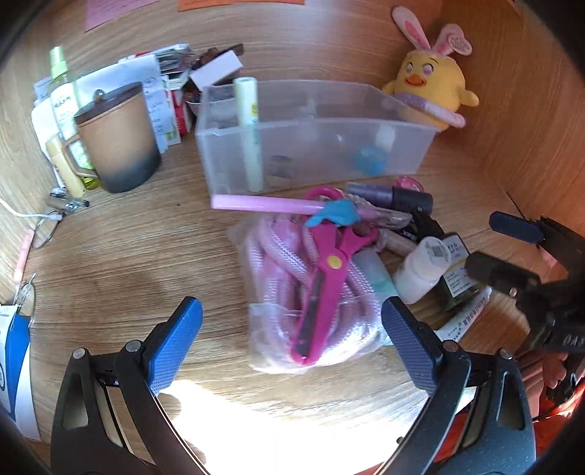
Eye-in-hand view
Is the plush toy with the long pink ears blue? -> No, the plush toy with the long pink ears is yellow.
distance from the brown lidded mug at 117,139 to the yellow plush chick at 435,84? Round it. -> Close to 46 centimeters.
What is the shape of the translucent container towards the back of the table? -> Rectangular, like an open box
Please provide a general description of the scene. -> A wooden table holds a cluttered pile of small items, including pink and dark pieces, in front of a translucent plastic bin. A brown mug and assorted bottles and boxes stand at the back left, while a yellow plush toy sits at the back right. Black gripper fingers reach in from the bottom and right edges of the view.
